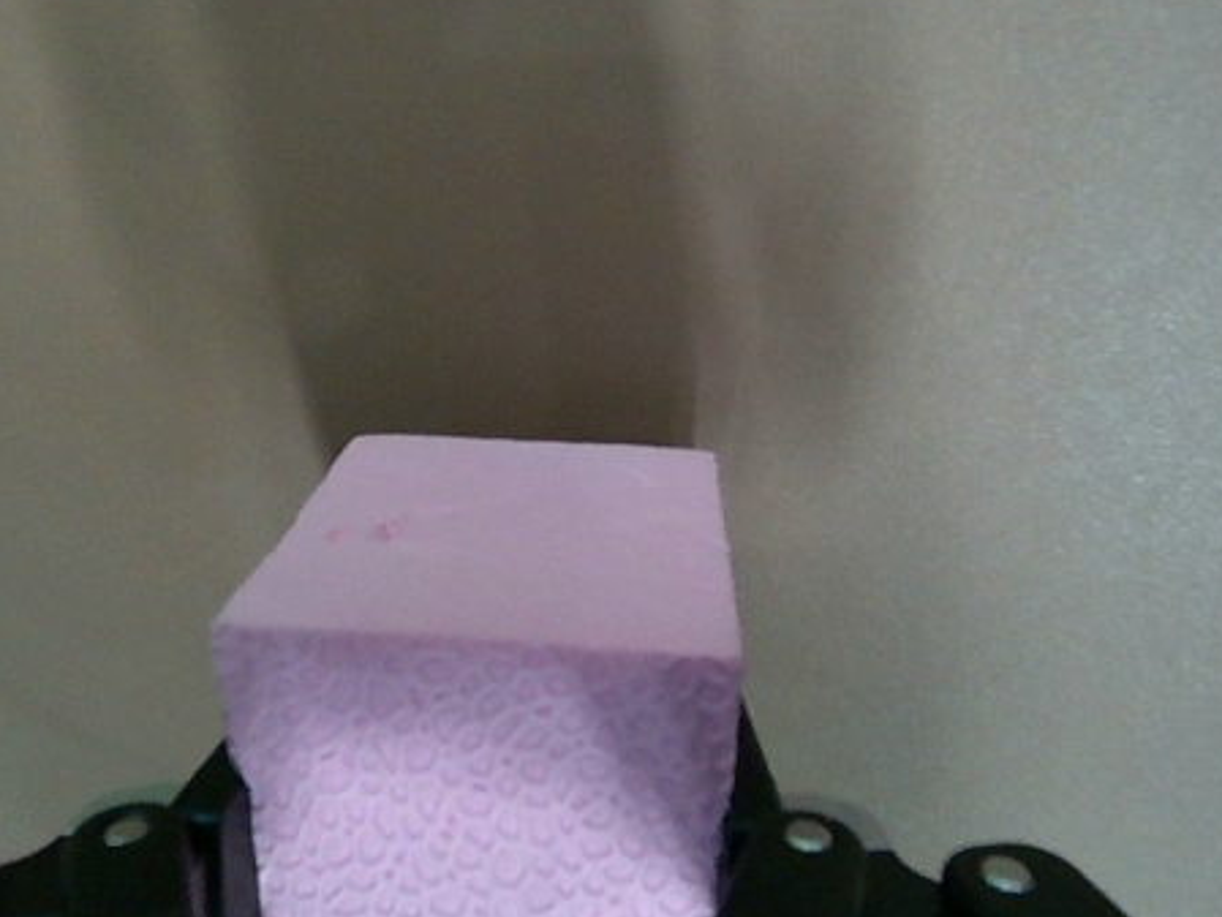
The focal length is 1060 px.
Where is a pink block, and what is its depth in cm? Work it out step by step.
Location: (480, 662)
Opposite edges: (227, 722), (733, 722)
Apparent size = 733 - 227 = 506 px
Actual size: about 5.9 cm
Depth = focal length * actual size / apparent size = 1060 * 5.9 / 506 = 12.4 cm
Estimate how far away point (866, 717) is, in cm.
19.8
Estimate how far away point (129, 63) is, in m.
0.189
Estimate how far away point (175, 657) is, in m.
0.242
